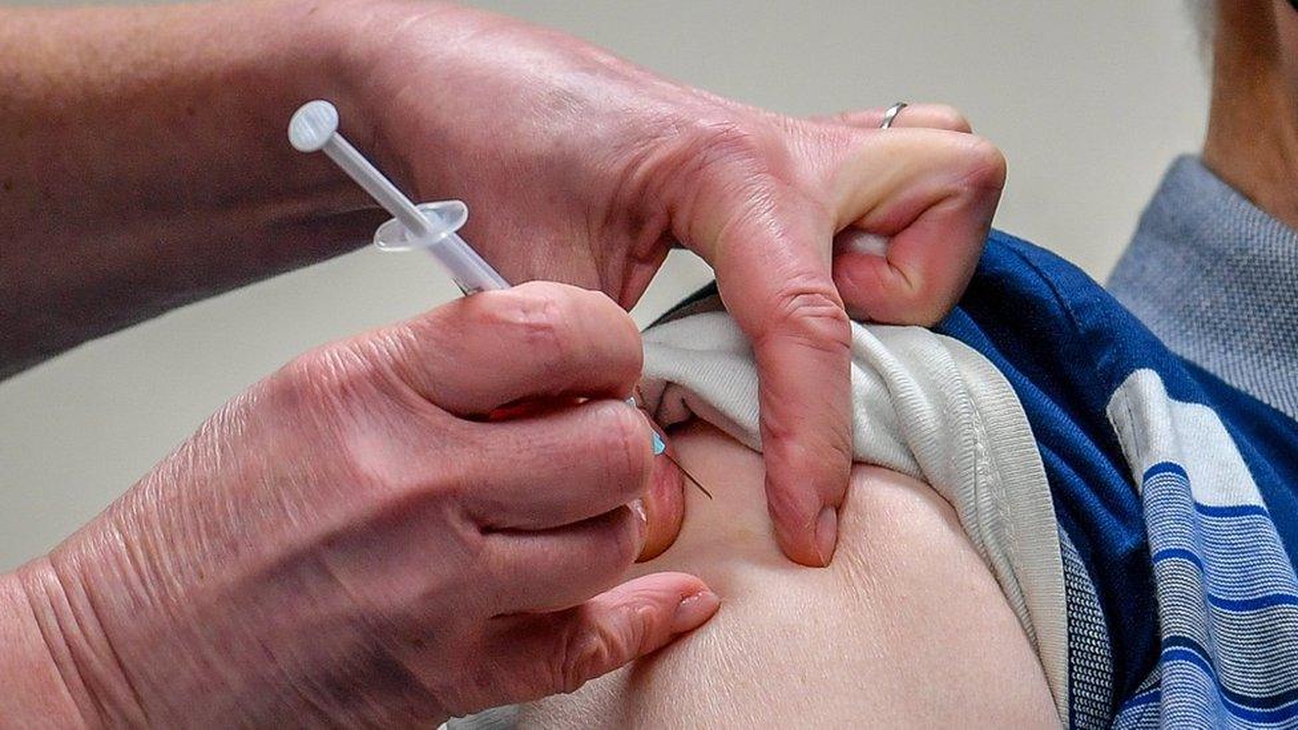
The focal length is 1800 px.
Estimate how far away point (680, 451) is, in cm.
43.3
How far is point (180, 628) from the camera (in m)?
0.346
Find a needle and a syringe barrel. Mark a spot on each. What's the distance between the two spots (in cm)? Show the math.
Needle: pixel (664, 447), depth ≈ 40.7 cm
Syringe barrel: pixel (466, 266), depth ≈ 35.5 cm
Offset across the image ≈ 5.5 cm
Depth offset = 40.7 − 35.5 = 5.2 cm
Total distance = √(offset across the image² + depth offset²) = √(5.5² + 5.2²) = 7.6 cm
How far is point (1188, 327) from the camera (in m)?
0.518
